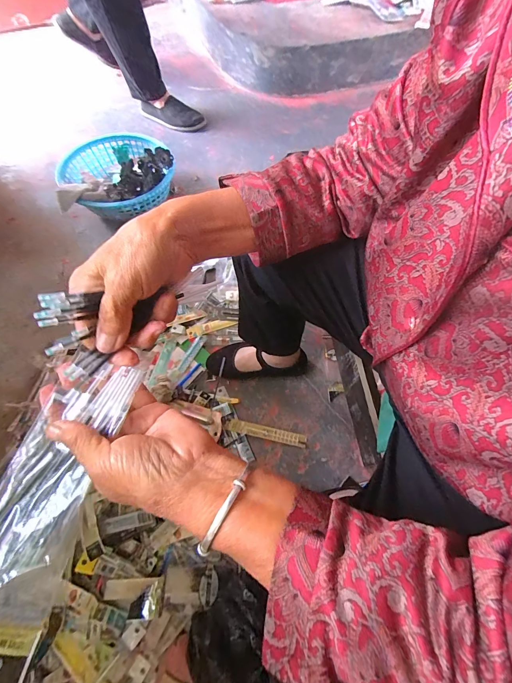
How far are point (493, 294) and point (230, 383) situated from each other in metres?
0.63

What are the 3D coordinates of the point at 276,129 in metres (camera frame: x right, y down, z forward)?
(0.094, -0.842, 1.120)

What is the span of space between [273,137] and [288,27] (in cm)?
49.1

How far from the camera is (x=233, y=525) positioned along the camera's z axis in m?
0.20

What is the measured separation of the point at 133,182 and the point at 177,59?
986mm

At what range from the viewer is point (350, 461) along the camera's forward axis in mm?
644

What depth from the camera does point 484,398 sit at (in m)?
0.17

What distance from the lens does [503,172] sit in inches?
4.46

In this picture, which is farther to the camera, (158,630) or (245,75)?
(245,75)

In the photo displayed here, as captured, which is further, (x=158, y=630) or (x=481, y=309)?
(x=158, y=630)

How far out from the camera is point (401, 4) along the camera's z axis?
3.884 feet

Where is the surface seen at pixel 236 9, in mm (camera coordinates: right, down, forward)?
(-72, -1435, 1196)

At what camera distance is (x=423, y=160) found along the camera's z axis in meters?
0.18

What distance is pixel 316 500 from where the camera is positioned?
0.21m

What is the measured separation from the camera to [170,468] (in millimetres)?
213

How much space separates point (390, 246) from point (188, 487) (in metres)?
0.23

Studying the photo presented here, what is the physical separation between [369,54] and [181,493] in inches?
67.28

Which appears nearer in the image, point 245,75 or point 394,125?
point 394,125

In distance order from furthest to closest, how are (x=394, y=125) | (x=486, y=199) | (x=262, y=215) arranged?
(x=262, y=215) → (x=394, y=125) → (x=486, y=199)

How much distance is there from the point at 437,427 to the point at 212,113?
1.41m

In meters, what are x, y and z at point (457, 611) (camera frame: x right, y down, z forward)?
(0.106, 0.138, 0.158)

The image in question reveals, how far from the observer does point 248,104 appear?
3.995 feet

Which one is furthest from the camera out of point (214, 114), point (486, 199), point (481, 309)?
point (214, 114)
